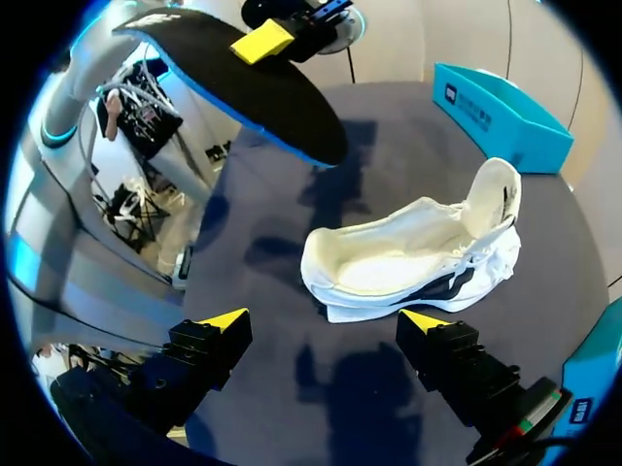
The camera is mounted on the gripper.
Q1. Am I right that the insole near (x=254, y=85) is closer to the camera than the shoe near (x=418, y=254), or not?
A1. Yes.

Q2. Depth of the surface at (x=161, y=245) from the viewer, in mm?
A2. 1508 mm.

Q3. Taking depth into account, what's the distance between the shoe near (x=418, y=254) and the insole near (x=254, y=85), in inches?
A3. 9.4 in.

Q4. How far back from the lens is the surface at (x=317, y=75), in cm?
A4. 117.7 cm.

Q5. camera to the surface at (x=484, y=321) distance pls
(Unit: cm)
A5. 19.0 cm.

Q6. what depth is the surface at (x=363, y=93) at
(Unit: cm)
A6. 56.0 cm.

